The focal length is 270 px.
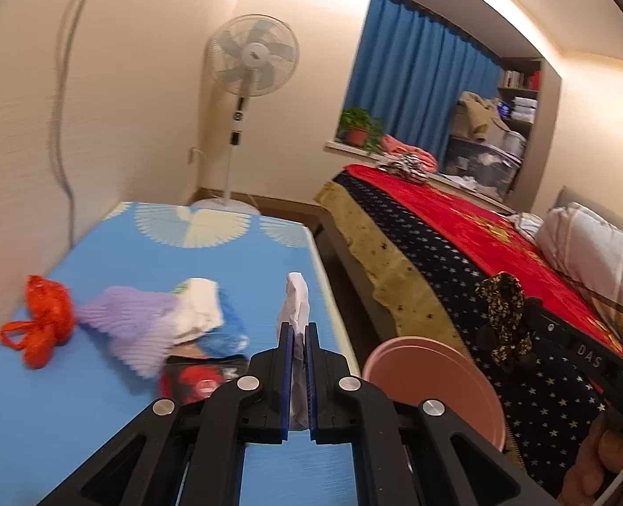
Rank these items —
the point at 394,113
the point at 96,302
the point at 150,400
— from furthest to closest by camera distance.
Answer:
1. the point at 394,113
2. the point at 96,302
3. the point at 150,400

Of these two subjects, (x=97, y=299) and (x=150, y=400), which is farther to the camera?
(x=97, y=299)

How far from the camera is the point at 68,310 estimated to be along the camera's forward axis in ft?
0.70

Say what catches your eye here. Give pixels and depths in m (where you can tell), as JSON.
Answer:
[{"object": "red-and-black packet", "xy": [197, 379], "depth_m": 0.207}, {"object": "crumpled white paper", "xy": [295, 301]}, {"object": "blue mat", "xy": [78, 398]}, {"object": "orange plastic bag", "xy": [41, 323]}]

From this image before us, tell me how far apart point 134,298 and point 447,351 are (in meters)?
0.47

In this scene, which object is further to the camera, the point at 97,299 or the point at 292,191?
the point at 292,191

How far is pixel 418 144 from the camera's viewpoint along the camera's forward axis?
90.71 inches

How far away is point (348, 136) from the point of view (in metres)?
1.82

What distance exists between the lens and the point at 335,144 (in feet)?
5.31

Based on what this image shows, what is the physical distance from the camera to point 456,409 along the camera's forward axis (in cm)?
36.6

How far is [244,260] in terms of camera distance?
1.569ft

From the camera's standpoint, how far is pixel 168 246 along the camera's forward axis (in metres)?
0.46

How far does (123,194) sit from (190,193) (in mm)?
880

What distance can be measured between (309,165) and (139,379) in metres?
1.60

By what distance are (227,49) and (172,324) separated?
4.111ft

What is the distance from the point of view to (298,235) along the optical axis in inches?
22.84

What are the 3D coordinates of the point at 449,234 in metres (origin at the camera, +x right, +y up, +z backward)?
(0.302, 0.042, -0.543)

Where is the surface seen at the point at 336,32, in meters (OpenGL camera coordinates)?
(0.168, 1.348, -1.252)
